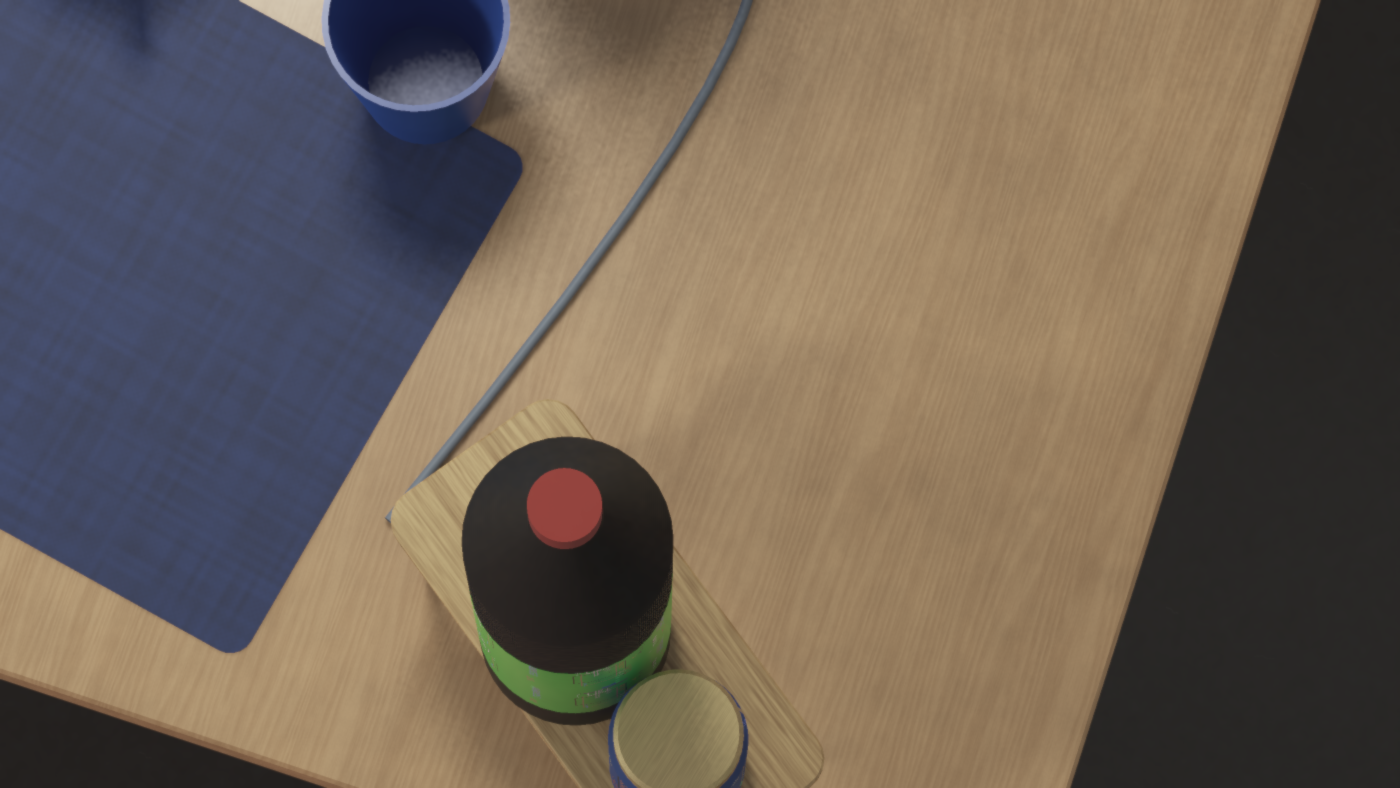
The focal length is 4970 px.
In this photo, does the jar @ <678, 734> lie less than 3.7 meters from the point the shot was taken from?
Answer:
Yes.
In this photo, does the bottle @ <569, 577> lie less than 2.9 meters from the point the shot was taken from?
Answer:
Yes.
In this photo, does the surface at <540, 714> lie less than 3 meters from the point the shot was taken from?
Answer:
Yes.
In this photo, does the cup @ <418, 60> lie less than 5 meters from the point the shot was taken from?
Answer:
Yes.
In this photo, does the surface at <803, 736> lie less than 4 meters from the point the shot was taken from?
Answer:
Yes.
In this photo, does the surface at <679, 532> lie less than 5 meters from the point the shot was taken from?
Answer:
Yes.
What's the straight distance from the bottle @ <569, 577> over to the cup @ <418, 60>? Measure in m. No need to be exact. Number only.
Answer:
0.5
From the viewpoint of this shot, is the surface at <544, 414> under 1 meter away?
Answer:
No.
